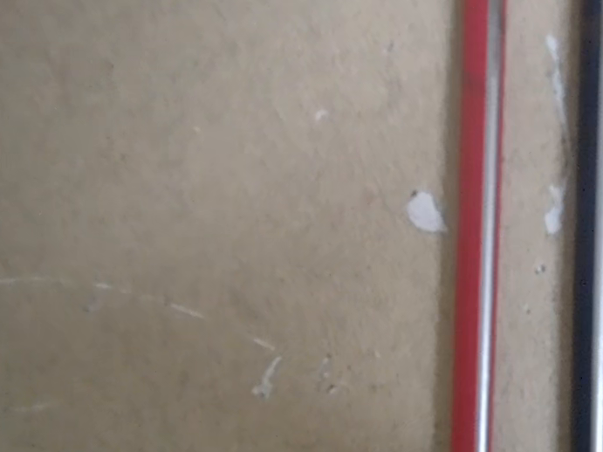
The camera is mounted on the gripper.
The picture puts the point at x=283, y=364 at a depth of 0.102 metres.
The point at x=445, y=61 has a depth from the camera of 0.099 metres.
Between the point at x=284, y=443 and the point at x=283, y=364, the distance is 0.013 metres.
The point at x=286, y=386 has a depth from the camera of 0.102 metres.
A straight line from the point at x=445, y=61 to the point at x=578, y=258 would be 0.038 metres long.
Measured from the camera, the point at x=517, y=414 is 0.093 metres away.
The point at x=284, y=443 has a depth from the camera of 0.102 metres.
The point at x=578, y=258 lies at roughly 0.090 metres from the camera.
